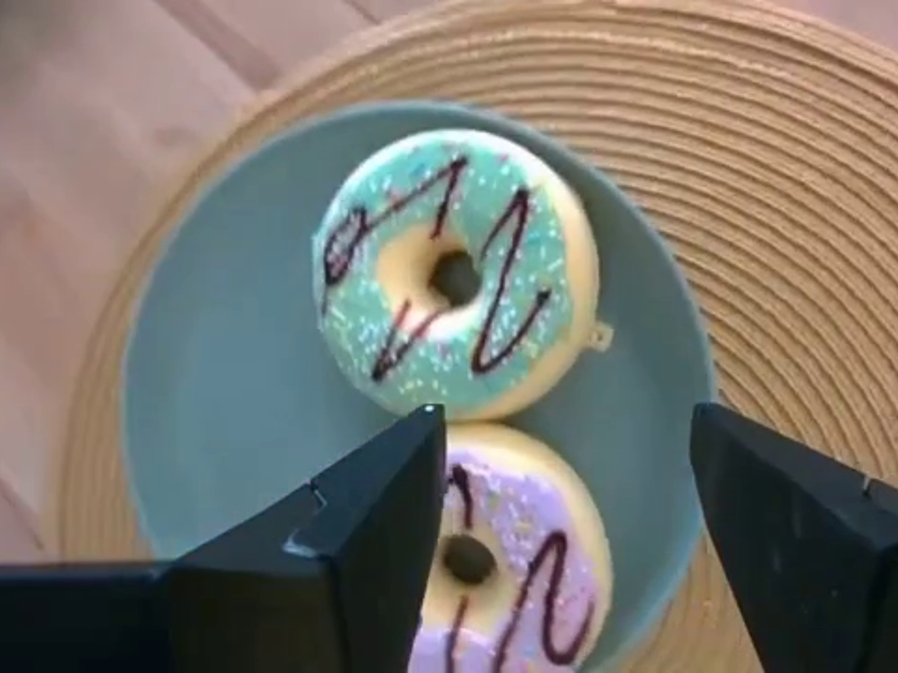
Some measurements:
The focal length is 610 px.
Scanning this photo from bottom to top, which do you reach first, the white-purple donut located at (498, 559) or the green donut located at (453, 275)? The white-purple donut.
With x increasing rightward, is the step dx from the teal plate located at (229, 404) to the image centre positive? Yes.
Dragging the teal plate located at (229, 404) to the left in the image: toward the centre or away from the centre? Away from the centre.
